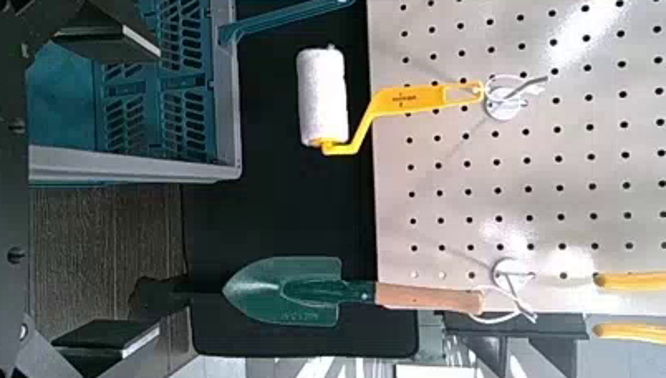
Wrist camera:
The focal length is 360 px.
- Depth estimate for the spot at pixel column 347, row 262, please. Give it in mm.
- 423 millimetres
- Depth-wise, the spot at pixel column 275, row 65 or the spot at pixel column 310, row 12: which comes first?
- the spot at pixel column 310, row 12
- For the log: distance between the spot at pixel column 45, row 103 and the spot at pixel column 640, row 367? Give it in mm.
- 2344 millimetres
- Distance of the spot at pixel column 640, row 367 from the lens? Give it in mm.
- 1655 millimetres
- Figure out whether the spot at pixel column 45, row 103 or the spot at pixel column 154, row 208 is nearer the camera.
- the spot at pixel column 45, row 103
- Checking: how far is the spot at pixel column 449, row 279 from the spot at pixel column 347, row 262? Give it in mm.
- 117 millimetres
